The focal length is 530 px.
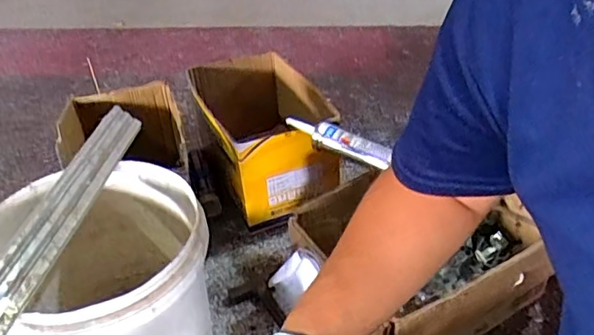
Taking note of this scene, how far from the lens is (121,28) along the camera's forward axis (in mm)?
2100

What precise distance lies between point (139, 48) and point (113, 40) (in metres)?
0.13

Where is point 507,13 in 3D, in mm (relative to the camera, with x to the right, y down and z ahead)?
(105, -77, 268)

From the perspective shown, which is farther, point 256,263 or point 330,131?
point 256,263

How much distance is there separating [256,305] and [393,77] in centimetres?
95.6

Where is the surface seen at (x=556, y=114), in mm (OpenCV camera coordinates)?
(121, -25, 250)

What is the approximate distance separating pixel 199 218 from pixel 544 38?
0.56 metres

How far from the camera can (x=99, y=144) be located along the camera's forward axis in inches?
32.13

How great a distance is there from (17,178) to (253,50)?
0.91 meters

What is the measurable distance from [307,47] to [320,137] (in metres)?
1.01

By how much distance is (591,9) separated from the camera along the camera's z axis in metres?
0.23

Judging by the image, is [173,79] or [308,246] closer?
[308,246]

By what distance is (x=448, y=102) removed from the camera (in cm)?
34.0

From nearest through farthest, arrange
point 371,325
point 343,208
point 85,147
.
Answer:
1. point 371,325
2. point 85,147
3. point 343,208

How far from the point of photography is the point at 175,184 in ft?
2.60

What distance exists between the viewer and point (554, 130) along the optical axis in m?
0.25

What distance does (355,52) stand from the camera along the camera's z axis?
1811mm

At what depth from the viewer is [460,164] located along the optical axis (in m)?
0.39

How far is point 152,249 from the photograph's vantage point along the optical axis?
0.91 meters

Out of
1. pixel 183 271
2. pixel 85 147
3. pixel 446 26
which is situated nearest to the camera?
pixel 446 26

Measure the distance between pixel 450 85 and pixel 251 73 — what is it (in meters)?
1.06

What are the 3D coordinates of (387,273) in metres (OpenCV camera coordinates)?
(0.077, 0.090, 0.453)

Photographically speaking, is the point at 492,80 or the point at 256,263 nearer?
the point at 492,80
